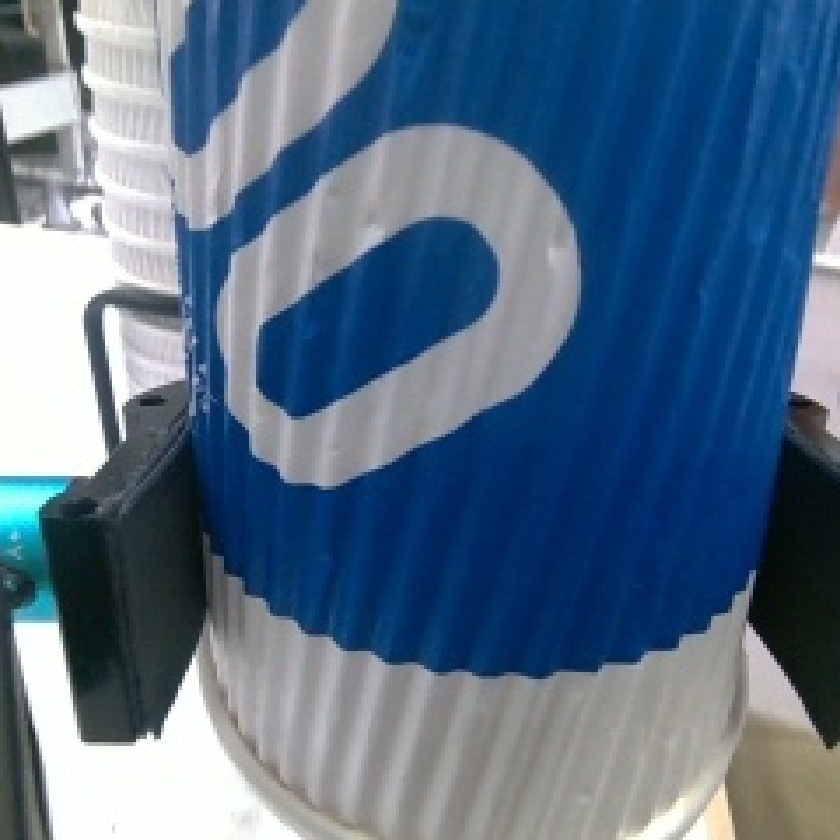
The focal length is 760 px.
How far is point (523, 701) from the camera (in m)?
0.07
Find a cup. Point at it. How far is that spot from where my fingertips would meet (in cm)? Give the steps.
Where the fingertips would meet: pixel (466, 461), depth ~ 11.2 cm
Cup: pixel (477, 351), depth ~ 6.0 cm
Ahead = object depth - fingertip depth = 6.0 - 11.2 = -5.2 cm
Right of the fingertips ~ -0.4 cm
Down from the fingertips ~ -1.2 cm
Straight-line distance = sqrt(ahead**2 + right**2 + down**2) = sqrt((-5.2)**2 + (-0.4)**2 + (-1.2)**2) = 5.4 cm
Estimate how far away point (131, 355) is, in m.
0.27
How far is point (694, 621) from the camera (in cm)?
7.3
